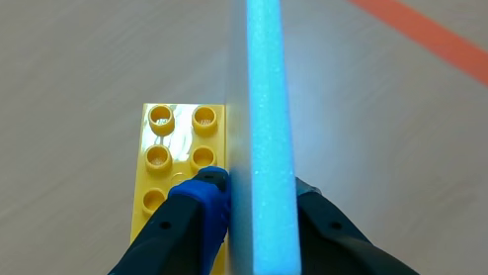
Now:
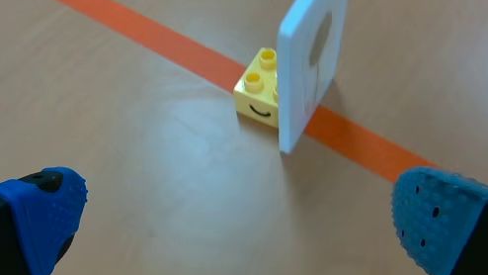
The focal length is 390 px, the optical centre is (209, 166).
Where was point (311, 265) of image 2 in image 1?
out of view
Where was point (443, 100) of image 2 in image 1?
out of view
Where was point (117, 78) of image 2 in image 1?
[377, 72]
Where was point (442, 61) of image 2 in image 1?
out of view
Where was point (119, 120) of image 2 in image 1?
[383, 115]
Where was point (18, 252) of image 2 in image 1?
on the gripper
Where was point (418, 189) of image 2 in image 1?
on the gripper
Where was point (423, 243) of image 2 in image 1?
on the gripper
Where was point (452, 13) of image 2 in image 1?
out of view
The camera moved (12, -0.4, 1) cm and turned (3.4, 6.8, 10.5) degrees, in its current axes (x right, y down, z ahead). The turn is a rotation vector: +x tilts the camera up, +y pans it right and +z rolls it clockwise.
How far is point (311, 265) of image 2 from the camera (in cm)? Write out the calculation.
In image 1: out of view, so can't triangulate
Estimated depth ≈ 17.5 cm
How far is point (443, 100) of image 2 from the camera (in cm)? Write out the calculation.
In image 1: out of view, so can't triangulate
Estimated depth ≈ 20.3 cm
